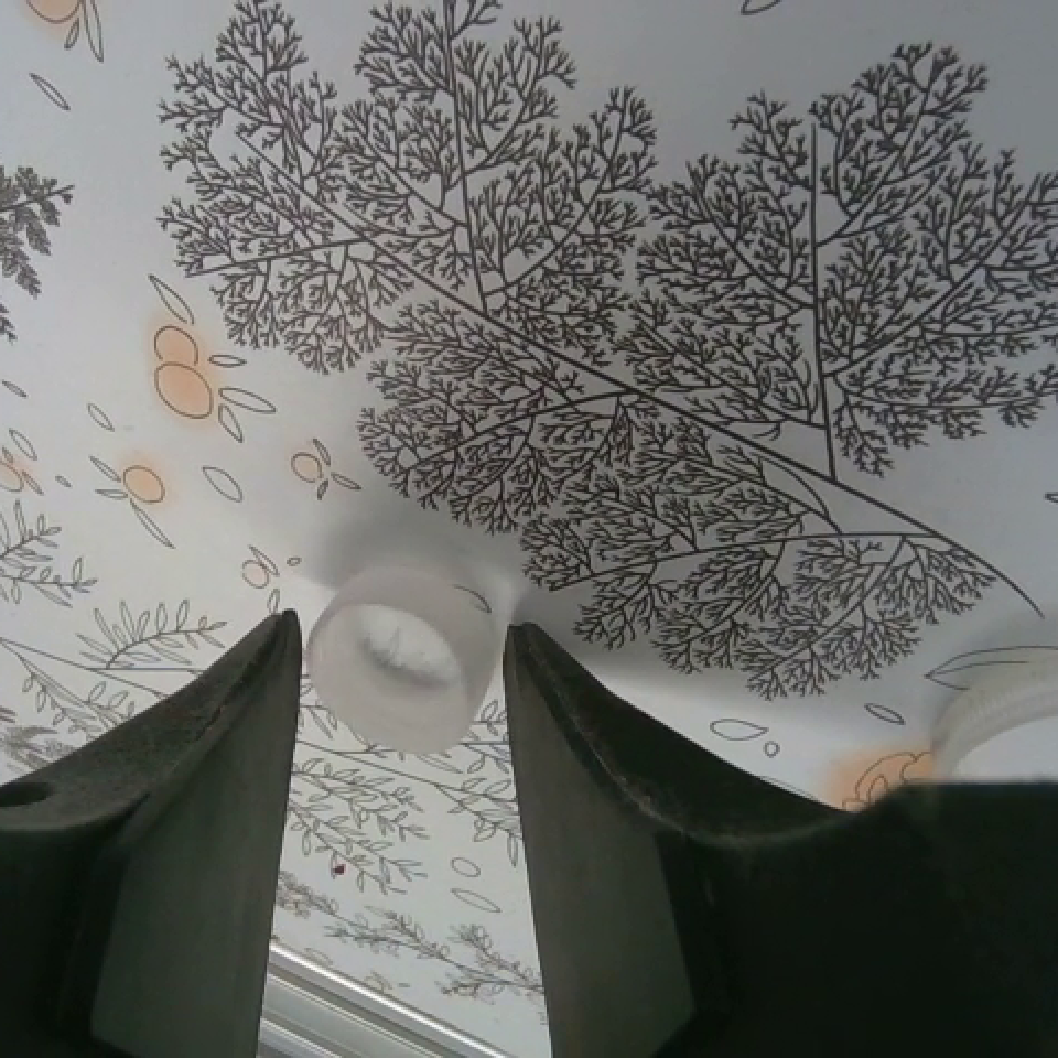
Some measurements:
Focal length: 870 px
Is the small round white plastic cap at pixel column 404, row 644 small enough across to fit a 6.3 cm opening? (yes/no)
Yes.
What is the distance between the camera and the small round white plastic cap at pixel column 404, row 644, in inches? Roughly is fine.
6 in.
